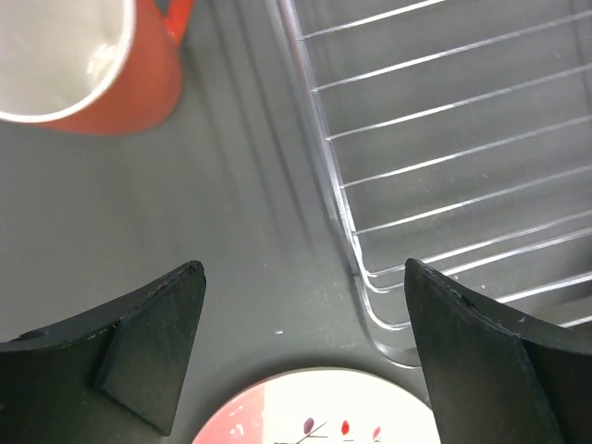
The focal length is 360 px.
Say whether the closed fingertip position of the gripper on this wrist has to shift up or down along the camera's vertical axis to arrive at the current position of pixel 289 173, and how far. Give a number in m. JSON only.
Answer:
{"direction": "up", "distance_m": 0.052}

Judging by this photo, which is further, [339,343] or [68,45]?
[339,343]

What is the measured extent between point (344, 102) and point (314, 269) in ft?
0.374

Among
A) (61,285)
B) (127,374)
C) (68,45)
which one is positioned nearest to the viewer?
(127,374)

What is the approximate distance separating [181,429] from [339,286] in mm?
154

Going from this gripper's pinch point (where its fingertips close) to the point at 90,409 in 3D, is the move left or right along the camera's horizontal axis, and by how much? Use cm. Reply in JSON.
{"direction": "left", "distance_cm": 4.3}

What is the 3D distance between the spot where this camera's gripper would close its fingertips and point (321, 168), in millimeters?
108

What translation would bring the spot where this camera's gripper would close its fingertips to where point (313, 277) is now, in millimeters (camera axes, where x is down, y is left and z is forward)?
(18, -8, 101)

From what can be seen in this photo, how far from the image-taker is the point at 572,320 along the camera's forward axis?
0.259 meters

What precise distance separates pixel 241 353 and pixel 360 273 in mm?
101

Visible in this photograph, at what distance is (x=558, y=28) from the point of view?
236mm

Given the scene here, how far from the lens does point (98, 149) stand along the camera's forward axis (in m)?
0.236

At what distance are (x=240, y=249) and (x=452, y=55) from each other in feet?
0.625

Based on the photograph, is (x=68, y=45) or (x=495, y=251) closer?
(x=68, y=45)

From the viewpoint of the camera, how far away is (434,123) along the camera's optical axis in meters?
0.241

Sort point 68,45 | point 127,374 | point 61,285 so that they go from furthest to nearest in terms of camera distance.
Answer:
point 61,285
point 68,45
point 127,374

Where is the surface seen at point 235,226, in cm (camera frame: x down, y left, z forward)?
(0.2, 4.4, 24.4)

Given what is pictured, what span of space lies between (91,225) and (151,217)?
0.041 m

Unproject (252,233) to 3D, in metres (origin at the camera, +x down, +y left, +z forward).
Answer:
(0.007, 0.033, 0.245)

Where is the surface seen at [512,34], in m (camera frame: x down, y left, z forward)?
(-0.124, -0.140, 0.235)

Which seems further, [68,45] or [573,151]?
[573,151]

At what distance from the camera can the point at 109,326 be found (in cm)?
8.1

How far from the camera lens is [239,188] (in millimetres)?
242

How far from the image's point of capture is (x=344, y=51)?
0.767ft

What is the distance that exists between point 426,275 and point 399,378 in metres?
0.170

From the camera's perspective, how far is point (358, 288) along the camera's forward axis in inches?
9.91

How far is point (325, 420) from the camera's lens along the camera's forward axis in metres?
0.254
